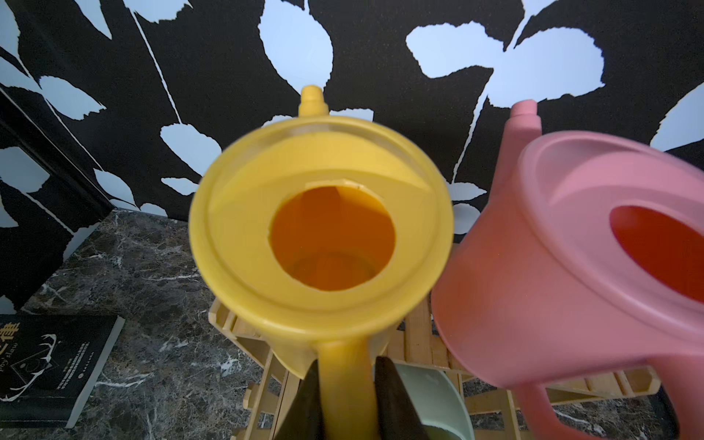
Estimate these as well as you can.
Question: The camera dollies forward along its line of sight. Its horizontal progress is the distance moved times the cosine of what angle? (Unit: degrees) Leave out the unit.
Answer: 51

